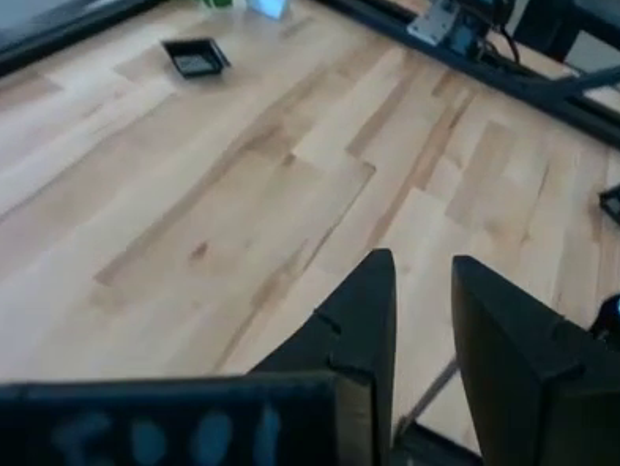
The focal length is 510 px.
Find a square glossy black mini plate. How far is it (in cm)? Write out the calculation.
Location: (197, 56)
Edges: (172, 60), (224, 55)
Size in the image = sqrt((224 - 172)^2 + (60 - 55)^2) = 52 px
True size ≈ 5.9 cm
Depth = focal length * true size / size in the image = 510 * 5.9 / 52 = 57.9 cm
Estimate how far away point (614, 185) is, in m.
0.682
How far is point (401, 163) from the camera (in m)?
0.588
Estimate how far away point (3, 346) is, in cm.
33.8
